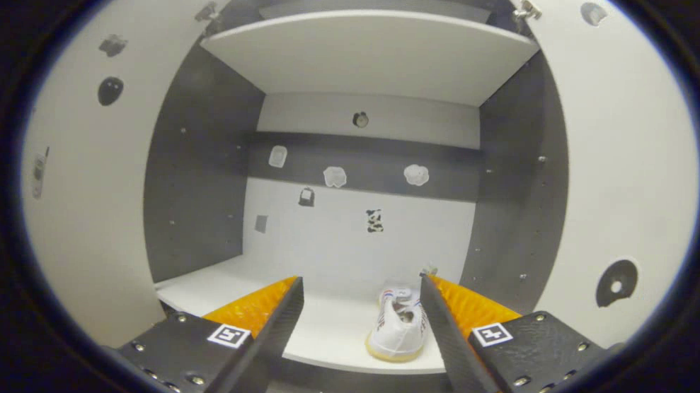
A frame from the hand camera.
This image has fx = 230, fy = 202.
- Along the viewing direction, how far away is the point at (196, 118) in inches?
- Roughly 11.4 inches.
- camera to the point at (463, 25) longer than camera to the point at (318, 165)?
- No
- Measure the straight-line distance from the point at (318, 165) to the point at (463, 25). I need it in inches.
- It's about 15.4 inches.
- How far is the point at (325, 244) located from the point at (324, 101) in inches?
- That's roughly 14.0 inches.
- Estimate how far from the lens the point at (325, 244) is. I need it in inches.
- 18.4 inches from the camera.
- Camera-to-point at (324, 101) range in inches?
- 18.1 inches or so.
